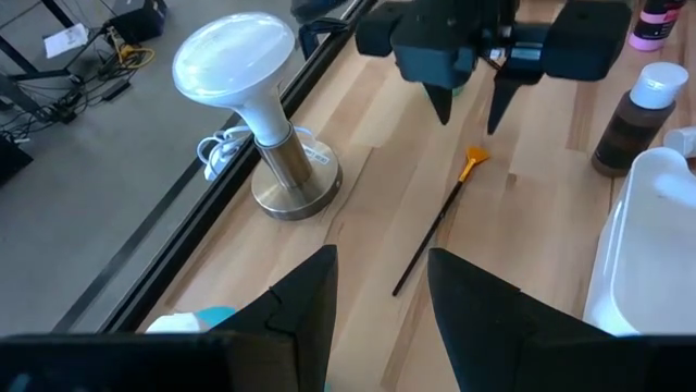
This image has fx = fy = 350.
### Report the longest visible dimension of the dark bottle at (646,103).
3.9 inches

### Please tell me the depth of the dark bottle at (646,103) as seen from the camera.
10.1 inches

